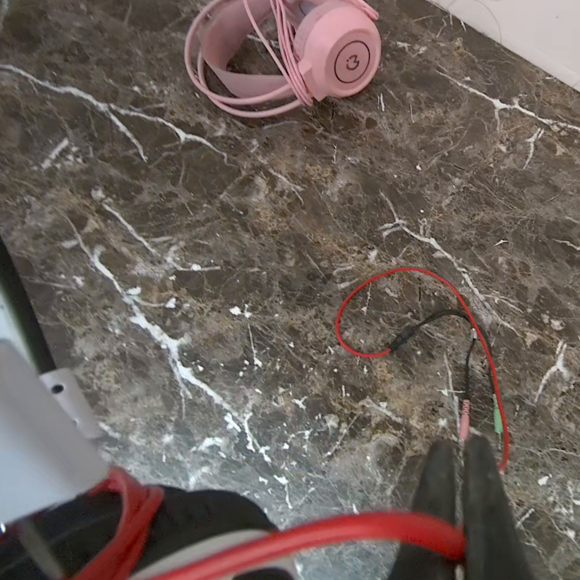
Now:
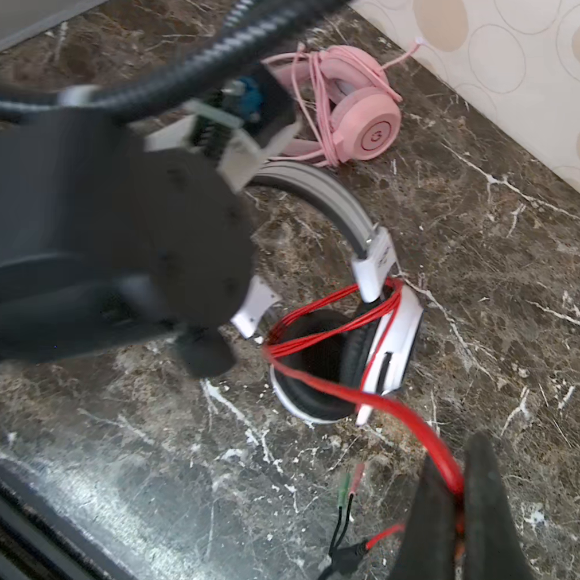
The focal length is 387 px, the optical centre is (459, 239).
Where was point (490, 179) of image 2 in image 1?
[498, 104]
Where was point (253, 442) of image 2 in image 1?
[234, 428]
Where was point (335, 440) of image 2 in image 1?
[332, 420]
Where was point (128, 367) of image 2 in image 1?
[88, 352]
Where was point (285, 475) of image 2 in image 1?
[274, 464]
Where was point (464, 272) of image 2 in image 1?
[475, 213]
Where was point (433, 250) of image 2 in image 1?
[435, 191]
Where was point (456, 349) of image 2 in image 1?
[472, 303]
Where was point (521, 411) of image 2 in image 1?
[559, 371]
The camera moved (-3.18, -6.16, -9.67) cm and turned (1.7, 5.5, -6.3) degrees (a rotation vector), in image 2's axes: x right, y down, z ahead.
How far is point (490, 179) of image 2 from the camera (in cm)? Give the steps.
In image 1: (498, 104)
Lens distortion: small, but non-square pixels can throw off triangulation
Depth ≈ 64.5 cm
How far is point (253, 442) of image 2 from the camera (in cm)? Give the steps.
In image 1: (234, 428)
Lens distortion: small, but non-square pixels can throw off triangulation
Depth ≈ 43.3 cm
